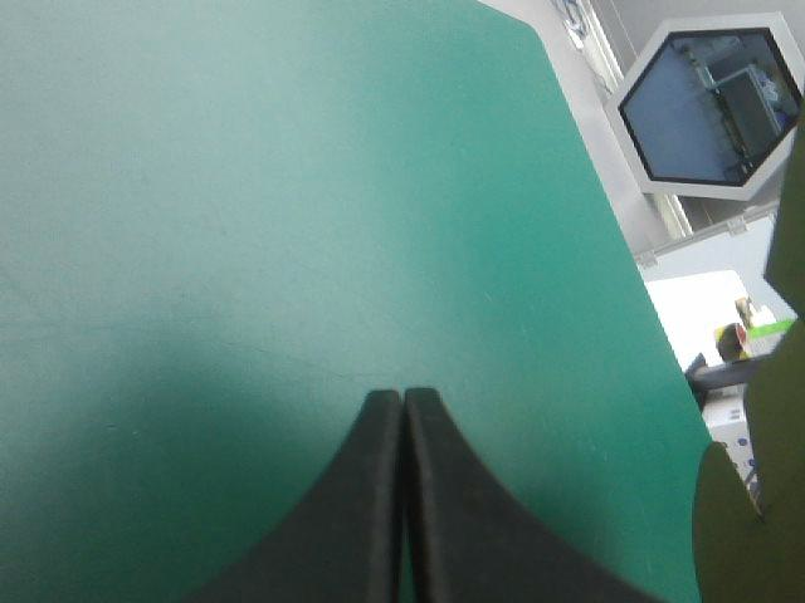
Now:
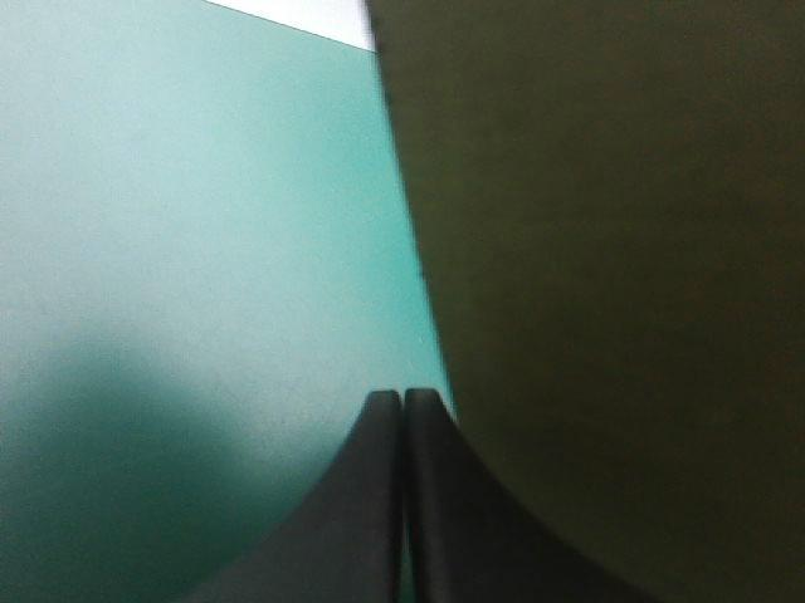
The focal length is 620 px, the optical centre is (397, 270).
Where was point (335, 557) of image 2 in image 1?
on the gripper
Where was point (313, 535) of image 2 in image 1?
on the gripper
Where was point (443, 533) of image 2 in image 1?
on the gripper
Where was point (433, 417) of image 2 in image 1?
on the gripper
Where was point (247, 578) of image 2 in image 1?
on the gripper
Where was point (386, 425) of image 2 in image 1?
on the gripper
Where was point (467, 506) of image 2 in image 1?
on the gripper
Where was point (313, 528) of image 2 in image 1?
on the gripper
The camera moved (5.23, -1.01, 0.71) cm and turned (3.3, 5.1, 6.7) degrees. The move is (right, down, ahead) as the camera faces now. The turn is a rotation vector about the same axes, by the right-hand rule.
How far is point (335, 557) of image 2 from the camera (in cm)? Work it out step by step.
In image 1: it moves with the camera, so can't triangulate
Depth ≈ 6.7 cm
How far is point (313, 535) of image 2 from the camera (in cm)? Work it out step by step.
In image 1: it moves with the camera, so can't triangulate
Depth ≈ 7.1 cm
